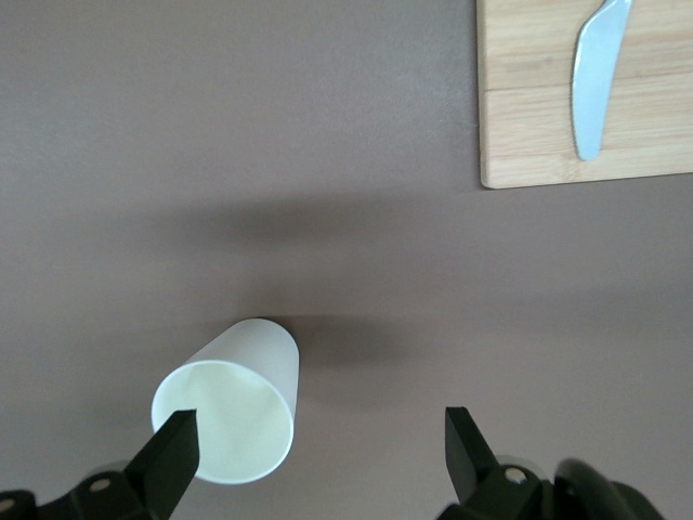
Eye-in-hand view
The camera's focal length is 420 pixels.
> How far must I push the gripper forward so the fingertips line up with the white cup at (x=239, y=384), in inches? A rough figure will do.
5 inches
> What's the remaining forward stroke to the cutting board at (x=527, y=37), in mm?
85 millimetres
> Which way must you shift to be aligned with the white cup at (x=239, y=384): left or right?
left
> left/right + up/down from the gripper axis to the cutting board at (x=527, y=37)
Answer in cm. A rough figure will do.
right by 11 centimetres, up by 17 centimetres
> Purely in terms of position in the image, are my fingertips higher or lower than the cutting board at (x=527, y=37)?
lower
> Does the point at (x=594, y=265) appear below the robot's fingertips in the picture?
no
